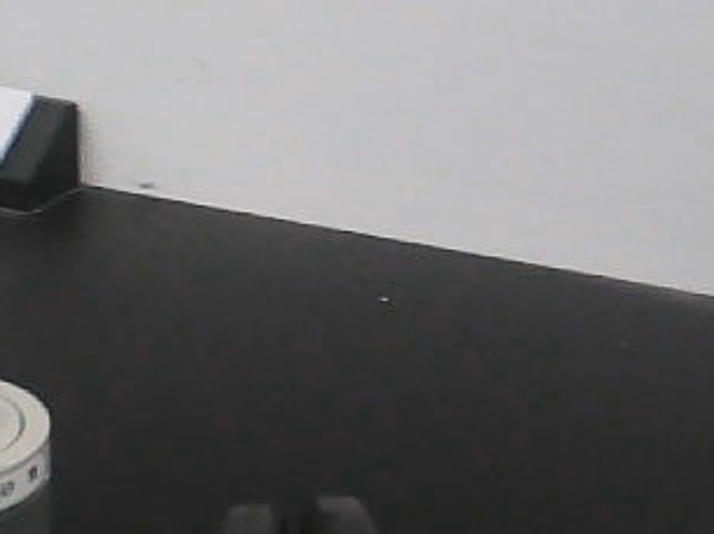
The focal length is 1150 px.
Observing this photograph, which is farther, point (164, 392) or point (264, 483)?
point (164, 392)

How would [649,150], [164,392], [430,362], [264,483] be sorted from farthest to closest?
[649,150]
[430,362]
[164,392]
[264,483]

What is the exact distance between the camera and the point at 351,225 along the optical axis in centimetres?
91.2

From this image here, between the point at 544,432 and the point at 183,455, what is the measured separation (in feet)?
0.66

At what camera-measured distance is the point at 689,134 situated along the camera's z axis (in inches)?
32.92

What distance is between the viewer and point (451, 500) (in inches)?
22.02

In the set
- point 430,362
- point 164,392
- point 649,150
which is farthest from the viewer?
point 649,150

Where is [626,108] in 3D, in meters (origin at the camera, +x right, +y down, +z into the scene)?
(0.190, -0.112, 0.839)

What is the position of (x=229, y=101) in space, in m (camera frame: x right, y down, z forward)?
(-0.098, -0.129, 0.899)

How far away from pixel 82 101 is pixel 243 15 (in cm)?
15.5

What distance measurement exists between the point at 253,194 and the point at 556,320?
272 millimetres

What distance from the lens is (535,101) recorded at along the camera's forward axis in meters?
0.85

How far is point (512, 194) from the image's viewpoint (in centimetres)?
87.6

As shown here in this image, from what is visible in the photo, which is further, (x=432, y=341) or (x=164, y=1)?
(x=164, y=1)

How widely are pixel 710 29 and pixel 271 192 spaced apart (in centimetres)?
33.9

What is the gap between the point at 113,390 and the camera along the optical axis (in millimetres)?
620

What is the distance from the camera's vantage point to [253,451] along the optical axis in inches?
22.76

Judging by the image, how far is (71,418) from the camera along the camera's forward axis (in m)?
0.59

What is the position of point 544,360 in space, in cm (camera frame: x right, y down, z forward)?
(11.6, 5.8, 72.2)

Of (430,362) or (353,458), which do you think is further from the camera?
(430,362)

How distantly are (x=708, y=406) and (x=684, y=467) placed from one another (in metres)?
0.08

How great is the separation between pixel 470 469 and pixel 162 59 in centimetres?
45.9

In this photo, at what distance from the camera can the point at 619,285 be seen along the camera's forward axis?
862 mm
